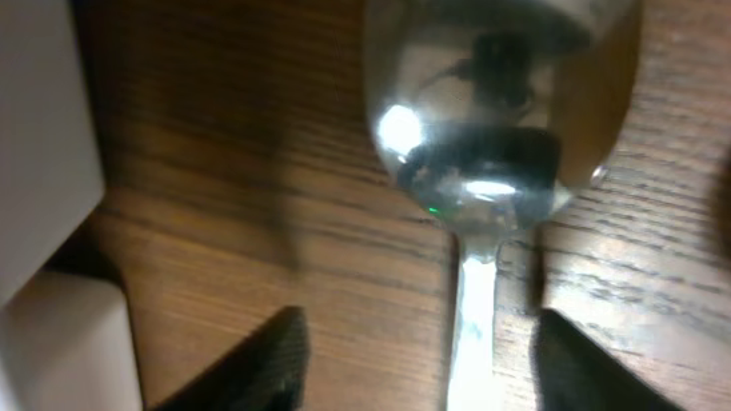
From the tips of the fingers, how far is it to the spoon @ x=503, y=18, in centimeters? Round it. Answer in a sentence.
The distance separating the spoon @ x=503, y=18 from the fingertips is 7cm.
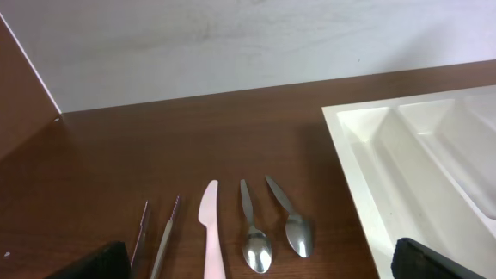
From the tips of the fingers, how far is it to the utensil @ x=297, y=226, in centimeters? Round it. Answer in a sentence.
The distance separating the utensil @ x=297, y=226 from the fingertips is 19cm.
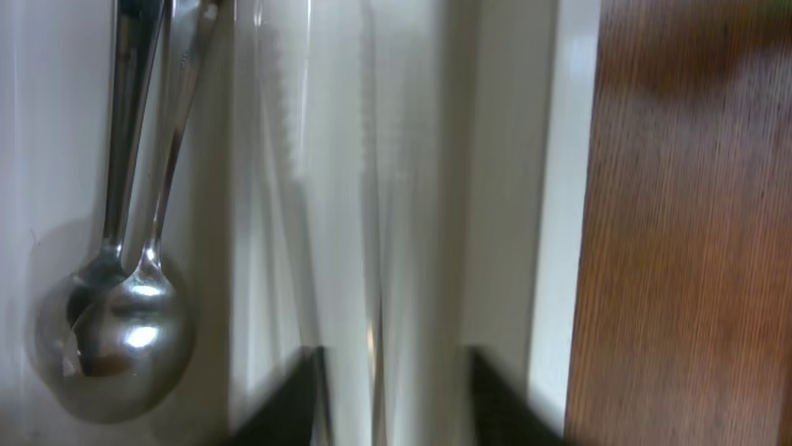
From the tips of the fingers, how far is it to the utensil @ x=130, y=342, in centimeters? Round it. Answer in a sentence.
The distance separating the utensil @ x=130, y=342 from the fingertips is 12cm.
